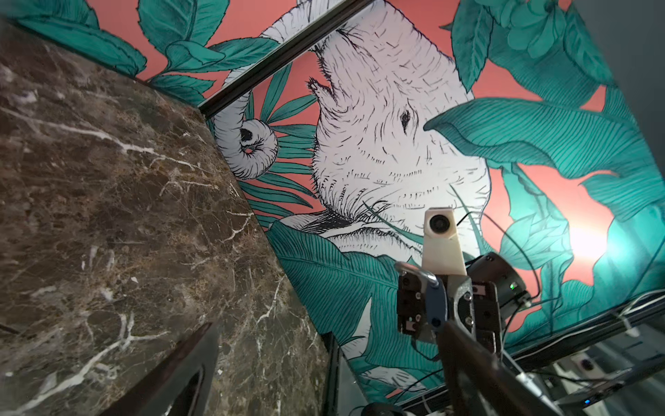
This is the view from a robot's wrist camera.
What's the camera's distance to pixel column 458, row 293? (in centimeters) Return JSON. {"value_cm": 21.9}
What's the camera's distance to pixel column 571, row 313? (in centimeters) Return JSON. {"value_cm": 63.8}
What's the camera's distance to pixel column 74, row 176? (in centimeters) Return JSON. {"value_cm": 26.5}
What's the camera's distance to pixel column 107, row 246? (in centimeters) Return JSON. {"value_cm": 26.0}
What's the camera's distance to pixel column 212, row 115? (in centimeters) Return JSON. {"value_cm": 70.1}
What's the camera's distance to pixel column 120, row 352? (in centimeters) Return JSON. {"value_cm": 22.6}
